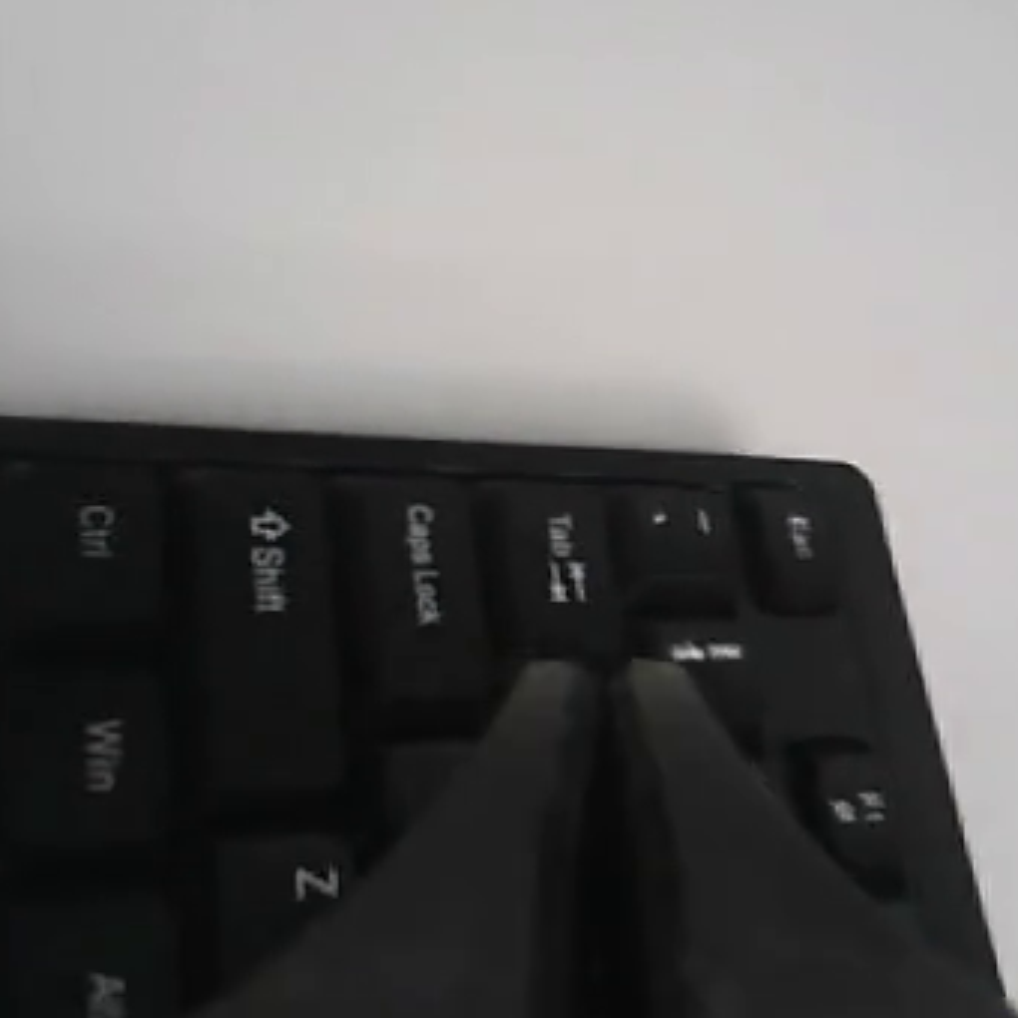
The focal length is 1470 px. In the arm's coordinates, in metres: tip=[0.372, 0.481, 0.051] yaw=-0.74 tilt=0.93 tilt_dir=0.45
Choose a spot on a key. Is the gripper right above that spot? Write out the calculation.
Key: at (255, 525)
Where the gripper would land: (328, 957)
Offset right in the image ≈ -0.019 m
Offset up in the image ≈ 0.043 m
Image right, in the arm's axes = (cos(yaw), sin(yaw)) = (cos(-0.74), sin(-0.74)) = (0.738, -0.674)
Image up, in the arm's axes = (-sin(yaw), cos(yaw)) = (0.674, 0.738)
Move = offset right × image right + offset up × image up = -0.019 × (0.738, -0.674) + 0.043 × (0.674, 0.738) = (0.015, 0.045) m
Target = tip + move = (0.372, 0.481) + (0.015, 0.045) = (0.387, 0.526) m
Length of the move = √(0.015² + 0.045²) = 0.047 m
Lined up (within 0.02 m)? 0.047 ≥ 0.02, so no
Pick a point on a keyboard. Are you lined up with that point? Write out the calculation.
Keyboard: at (127, 687)
Where the gripper would land: (328, 957)
Offset right in the image ≈ -0.030 m
Offset up in the image ≈ 0.023 m
Image right, in the arm's axes = (cos(yaw), sin(yaw)) = (cos(-0.74), sin(-0.74)) = (0.738, -0.674)
Image up, in the arm's axes = (-sin(yaw), cos(yaw)) = (0.674, 0.738)
Move = offset right × image right + offset up × image up = -0.030 × (0.738, -0.674) + 0.023 × (0.674, 0.738) = (-0.007, 0.037) m
Target = tip + move = (0.372, 0.481) + (-0.007, 0.037) = (0.365, 0.518) m
Length of the move = √((-0.007)² + 0.037²) = 0.038 m
Lined up (within 0.02 m)? 0.038 ≥ 0.02, so no
